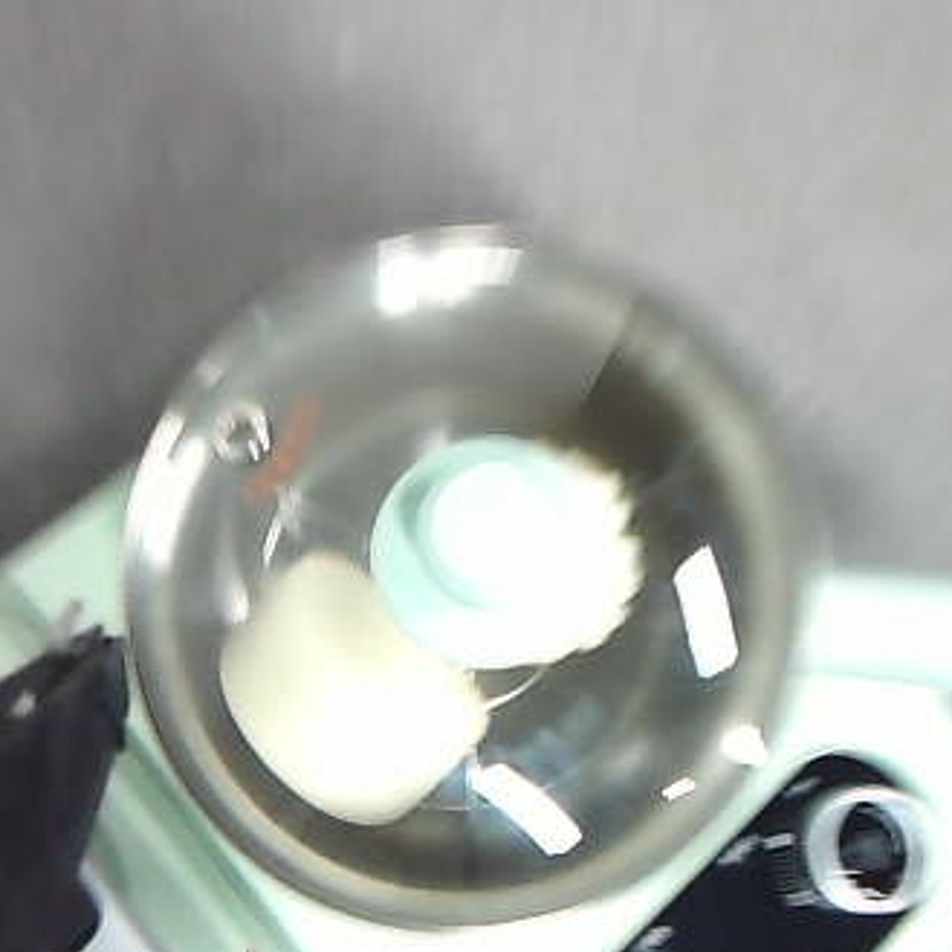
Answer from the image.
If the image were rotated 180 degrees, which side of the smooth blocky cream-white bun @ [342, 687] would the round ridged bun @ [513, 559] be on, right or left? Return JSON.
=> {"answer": "left"}
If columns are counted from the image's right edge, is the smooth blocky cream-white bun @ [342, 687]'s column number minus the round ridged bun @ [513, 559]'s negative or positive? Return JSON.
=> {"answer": "positive"}
